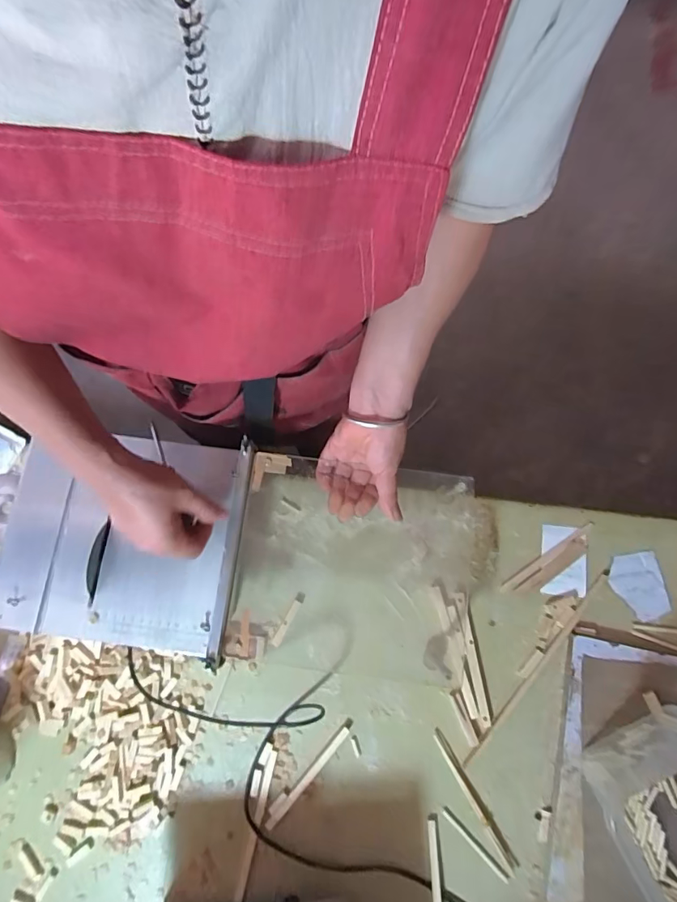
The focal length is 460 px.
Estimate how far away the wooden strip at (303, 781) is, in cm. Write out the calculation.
Edge pixels: (352, 723), (264, 826)
Physical size ≈ 16.4 cm
Size in the image = √((352 − 264)² + (826 − 723)²) = 135 px
Depth = focal length × physical size ÷ size in the image = 460 × 16.4 ÷ 135 = 55.9 cm
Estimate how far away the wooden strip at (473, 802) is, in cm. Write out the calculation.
Edge pixels: (438, 729), (512, 876)
Physical size ≈ 19.7 cm
Size in the image = √((512 − 438)² + (876 − 729)²) = 165 px
Depth = focal length × physical size ÷ size in the image = 460 × 19.7 ÷ 165 = 54.9 cm
